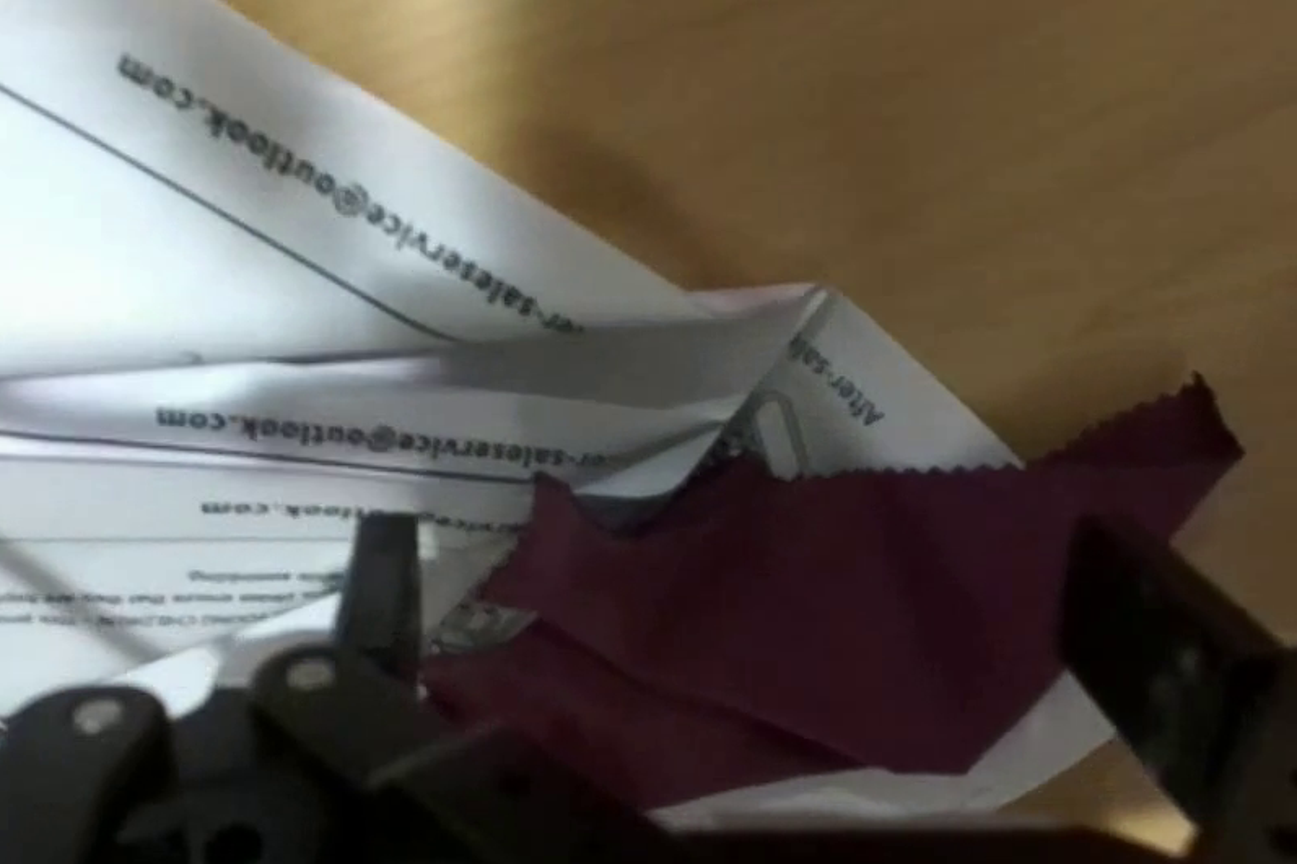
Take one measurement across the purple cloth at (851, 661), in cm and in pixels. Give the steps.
Real size ≈ 5.4 cm
Opposite edges: (822, 475), (868, 766)
Size in the image = √((868 - 822)² + (766 - 475)²) = 295 px
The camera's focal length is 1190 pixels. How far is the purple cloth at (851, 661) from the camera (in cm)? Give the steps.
Distance = focal length × real size / size in the image = 1190 × 5.4 / 295 = 21.8 cm
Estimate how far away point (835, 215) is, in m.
0.202
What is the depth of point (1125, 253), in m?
0.202
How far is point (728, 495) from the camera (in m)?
0.222
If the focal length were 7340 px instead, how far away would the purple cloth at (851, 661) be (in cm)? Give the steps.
Distance = focal length × real size / size in the image = 7340 × 5.4 / 295 = 134.4 cm
